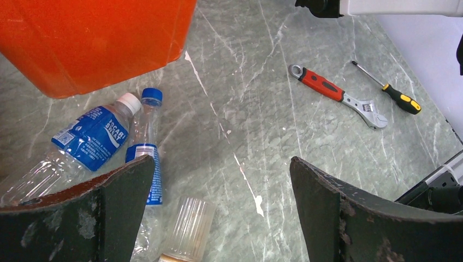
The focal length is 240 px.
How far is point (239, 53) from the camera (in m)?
0.48
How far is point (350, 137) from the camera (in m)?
0.50
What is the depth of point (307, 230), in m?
0.12
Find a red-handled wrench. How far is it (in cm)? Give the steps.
Location: (314, 81)
Edge pixels: (297, 65), (386, 124)
Size in the image = √((386 - 297)² + (124 - 65)²) = 107 px
True size ≈ 24.4 cm
Distance from the camera = focal length × true size / size in the image = 240 × 24.4 / 107 = 54.7 cm
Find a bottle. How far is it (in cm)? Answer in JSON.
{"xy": [85, 144], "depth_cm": 28.5}
